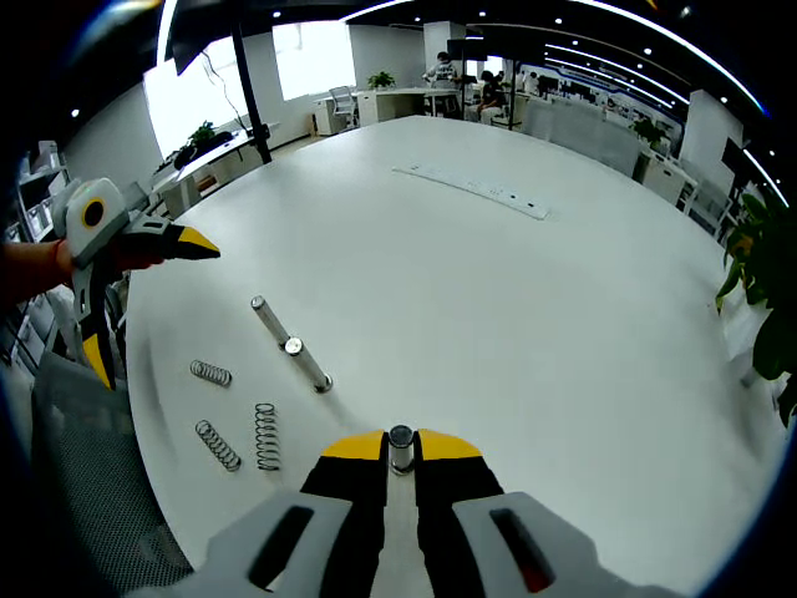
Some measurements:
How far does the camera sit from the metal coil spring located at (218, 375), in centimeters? About 19.2 centimeters
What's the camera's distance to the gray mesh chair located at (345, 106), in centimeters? About 321.9 centimeters
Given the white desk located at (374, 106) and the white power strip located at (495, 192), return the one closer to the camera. The white power strip
